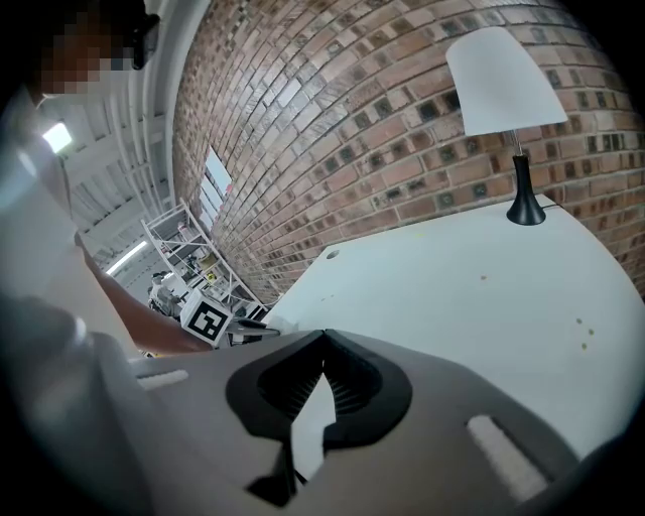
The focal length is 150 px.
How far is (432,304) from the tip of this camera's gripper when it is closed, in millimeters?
204

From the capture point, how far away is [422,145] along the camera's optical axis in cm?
30.7

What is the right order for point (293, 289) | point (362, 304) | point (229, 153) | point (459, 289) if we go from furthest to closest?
point (229, 153) > point (293, 289) > point (362, 304) > point (459, 289)

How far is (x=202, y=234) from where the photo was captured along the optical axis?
66.31 inches

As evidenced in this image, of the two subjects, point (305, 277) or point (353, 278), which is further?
point (305, 277)

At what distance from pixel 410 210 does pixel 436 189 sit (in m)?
0.10

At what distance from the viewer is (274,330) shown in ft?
1.02

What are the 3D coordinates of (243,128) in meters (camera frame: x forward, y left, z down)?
(0.533, 0.378, -0.595)

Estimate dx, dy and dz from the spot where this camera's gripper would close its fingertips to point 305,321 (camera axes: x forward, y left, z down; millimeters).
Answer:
(233, 37, 102)

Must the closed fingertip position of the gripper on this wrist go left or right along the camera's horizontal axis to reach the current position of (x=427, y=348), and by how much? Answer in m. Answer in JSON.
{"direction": "right", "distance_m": 0.142}

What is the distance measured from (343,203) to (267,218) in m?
0.50

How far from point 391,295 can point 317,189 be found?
1.536ft

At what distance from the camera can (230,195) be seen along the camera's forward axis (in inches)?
35.57

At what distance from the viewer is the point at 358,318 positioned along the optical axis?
270 millimetres

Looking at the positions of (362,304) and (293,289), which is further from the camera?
(293,289)

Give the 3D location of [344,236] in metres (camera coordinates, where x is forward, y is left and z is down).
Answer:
(0.634, -0.082, -0.084)

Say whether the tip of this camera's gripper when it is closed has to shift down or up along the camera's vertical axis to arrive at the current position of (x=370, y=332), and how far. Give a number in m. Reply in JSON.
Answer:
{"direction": "down", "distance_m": 0.073}

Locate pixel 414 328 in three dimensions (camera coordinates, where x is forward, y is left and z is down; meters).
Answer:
(0.193, -0.133, 0.106)

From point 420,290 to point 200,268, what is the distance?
2.29 meters

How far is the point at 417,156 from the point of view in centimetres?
33.2

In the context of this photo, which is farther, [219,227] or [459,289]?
[219,227]

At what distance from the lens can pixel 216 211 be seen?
1.17 m

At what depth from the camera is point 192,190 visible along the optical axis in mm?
1242

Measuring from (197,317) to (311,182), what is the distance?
0.55 m

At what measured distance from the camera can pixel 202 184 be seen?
3.437 feet

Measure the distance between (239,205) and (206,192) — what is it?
0.57 meters

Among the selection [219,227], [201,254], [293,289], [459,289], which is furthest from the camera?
[201,254]
